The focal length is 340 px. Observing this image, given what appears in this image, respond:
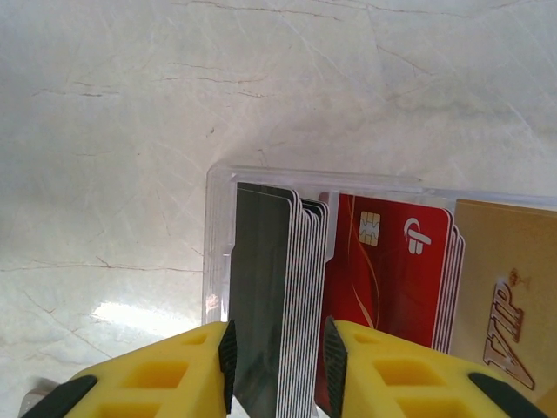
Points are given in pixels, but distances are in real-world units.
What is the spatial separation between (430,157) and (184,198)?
11.3 cm

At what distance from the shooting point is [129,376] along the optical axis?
0.210ft

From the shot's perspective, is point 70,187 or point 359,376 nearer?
point 359,376

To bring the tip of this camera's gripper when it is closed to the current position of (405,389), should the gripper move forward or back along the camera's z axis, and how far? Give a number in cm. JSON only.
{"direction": "back", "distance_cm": 3.5}

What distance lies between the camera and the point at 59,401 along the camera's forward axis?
56mm

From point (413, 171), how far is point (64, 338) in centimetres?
18.7

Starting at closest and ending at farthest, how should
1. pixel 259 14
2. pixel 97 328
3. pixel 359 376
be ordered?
pixel 359 376, pixel 259 14, pixel 97 328

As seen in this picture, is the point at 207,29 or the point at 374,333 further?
the point at 207,29

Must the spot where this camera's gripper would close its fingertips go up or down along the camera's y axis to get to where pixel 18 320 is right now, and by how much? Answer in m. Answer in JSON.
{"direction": "down", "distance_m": 0.020}

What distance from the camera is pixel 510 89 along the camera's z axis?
0.483 feet

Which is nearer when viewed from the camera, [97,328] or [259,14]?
[259,14]

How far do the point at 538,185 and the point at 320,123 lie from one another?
0.102 meters

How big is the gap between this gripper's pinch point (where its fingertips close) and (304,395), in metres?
0.022

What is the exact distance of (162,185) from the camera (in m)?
0.158

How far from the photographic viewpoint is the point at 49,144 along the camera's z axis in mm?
158

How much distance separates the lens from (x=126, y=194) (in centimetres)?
15.9

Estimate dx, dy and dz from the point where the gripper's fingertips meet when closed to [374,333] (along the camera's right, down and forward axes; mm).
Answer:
(22, -6, -14)

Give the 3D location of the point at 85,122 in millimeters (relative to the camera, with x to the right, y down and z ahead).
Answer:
(-87, -40, 156)

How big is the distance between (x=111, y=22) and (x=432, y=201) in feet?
0.537

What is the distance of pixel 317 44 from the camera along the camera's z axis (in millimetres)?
148

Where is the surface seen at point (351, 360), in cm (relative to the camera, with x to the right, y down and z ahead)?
(1.5, 3.0, 6.7)

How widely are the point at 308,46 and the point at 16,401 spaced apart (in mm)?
226

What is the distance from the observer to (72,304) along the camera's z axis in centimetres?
16.7

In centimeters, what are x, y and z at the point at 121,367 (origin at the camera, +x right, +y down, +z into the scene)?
(-3.0, 3.1, 6.6)

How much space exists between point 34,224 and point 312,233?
5.63 inches

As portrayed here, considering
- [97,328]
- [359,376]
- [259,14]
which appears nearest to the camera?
[359,376]

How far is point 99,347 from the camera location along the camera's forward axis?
170 mm
